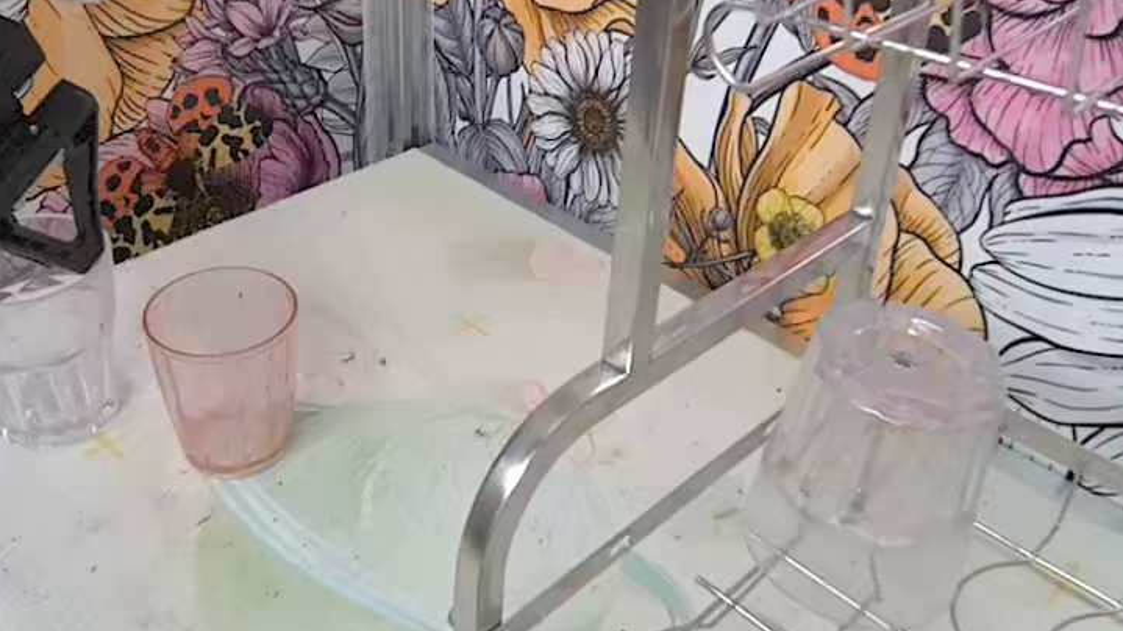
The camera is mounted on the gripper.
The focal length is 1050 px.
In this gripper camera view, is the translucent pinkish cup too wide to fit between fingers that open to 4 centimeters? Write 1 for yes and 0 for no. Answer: 1
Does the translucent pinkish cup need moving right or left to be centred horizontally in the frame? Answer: Right
